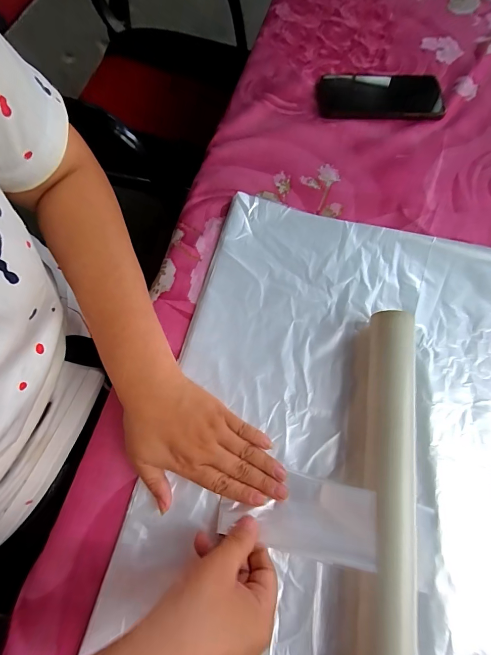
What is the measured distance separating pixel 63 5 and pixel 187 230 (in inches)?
60.70

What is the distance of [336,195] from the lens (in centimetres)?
39.3

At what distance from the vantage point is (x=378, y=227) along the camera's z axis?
1.227ft

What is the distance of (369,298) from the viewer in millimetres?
342

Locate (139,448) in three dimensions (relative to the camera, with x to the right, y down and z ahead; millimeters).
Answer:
(-87, 99, 267)

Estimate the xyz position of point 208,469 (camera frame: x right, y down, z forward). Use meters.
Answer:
(-0.031, 0.119, 0.273)

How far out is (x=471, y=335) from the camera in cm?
33.1

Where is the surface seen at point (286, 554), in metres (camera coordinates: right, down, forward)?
(0.034, 0.186, 0.268)

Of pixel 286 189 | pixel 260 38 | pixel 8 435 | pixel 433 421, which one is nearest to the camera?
pixel 8 435

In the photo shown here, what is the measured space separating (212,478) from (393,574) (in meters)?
0.155

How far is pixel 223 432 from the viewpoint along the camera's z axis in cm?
28.0

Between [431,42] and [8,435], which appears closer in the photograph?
[8,435]

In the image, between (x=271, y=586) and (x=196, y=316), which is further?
(x=196, y=316)

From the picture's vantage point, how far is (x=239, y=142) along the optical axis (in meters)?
0.424

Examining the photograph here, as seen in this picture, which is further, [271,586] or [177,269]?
[177,269]

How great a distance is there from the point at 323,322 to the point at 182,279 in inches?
6.29

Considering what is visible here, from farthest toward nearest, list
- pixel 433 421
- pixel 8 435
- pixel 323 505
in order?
pixel 433 421
pixel 323 505
pixel 8 435

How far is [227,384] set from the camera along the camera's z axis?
318 mm

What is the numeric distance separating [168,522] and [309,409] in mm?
157

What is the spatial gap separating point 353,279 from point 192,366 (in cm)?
19.4

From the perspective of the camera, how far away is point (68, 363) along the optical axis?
0.311m

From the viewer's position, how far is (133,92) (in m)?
0.697

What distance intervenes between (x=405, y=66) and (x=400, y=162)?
18.2 cm
